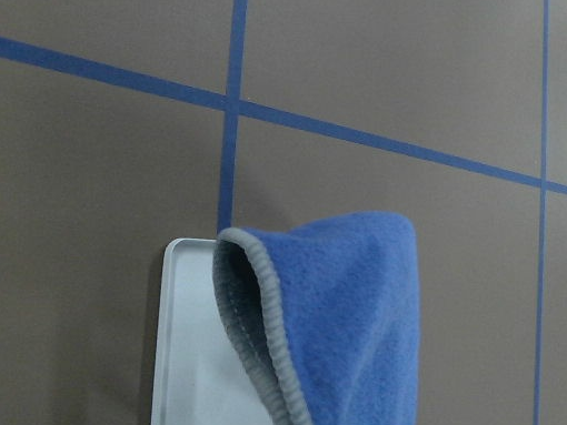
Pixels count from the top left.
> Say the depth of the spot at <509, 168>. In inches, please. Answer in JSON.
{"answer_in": 20.6}
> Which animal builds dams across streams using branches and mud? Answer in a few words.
The beaver
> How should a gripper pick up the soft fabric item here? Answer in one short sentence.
Pinch a raised fold of the fabric gently and lift it straight up so the tray underneath isn't dragged along.
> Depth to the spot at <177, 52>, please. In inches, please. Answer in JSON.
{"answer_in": 11.9}
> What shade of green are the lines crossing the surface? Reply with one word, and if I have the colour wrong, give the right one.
Blue
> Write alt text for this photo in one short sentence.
A folded cloth with a pale stitched edge lies partly over a white tray on a surface marked with lines.
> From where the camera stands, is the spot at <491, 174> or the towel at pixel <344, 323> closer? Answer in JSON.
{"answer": "towel at pixel <344, 323>"}
